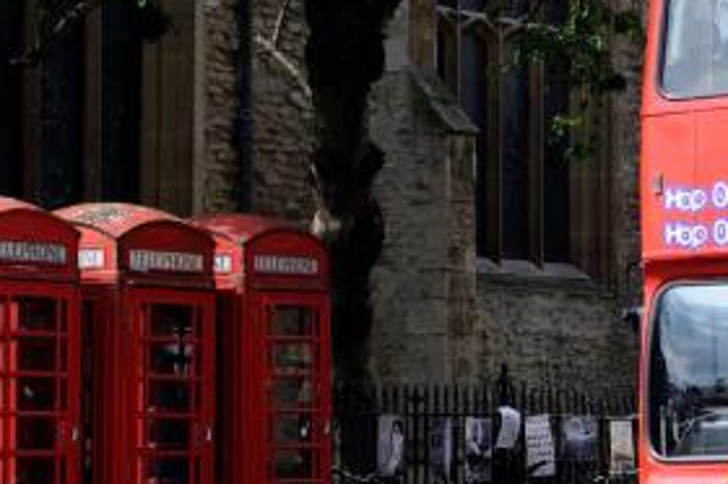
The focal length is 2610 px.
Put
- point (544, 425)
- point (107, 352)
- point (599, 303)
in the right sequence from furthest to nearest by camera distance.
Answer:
point (599, 303) → point (544, 425) → point (107, 352)

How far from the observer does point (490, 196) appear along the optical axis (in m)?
30.0

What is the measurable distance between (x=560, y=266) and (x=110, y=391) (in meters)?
16.6

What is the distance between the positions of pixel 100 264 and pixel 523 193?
16099 mm

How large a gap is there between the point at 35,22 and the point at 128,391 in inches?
347

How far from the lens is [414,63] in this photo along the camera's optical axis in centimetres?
2681

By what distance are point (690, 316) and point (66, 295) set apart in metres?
3.68

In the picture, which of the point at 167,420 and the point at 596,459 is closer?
the point at 167,420

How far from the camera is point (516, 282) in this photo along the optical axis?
98.0ft

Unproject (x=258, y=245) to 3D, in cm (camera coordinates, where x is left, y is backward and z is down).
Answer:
(65, -1605, 2)

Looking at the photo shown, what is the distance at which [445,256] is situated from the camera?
85.2 feet

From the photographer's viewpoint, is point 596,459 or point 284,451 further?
point 596,459

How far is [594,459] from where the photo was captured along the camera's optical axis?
2223cm

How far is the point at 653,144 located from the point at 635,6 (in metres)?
18.0

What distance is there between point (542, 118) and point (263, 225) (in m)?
14.9

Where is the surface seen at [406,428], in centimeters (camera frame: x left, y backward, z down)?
(-33, -2027, 144)

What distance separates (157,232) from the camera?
599 inches

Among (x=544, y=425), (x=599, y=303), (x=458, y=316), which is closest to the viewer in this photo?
(x=544, y=425)

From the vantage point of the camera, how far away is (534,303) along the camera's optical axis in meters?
30.1

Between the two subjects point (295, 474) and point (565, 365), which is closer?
point (295, 474)

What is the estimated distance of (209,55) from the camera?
25421 mm

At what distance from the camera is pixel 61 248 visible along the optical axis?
47.2 feet

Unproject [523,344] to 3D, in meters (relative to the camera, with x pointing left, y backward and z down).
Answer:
(-1.82, -29.69, 1.17)
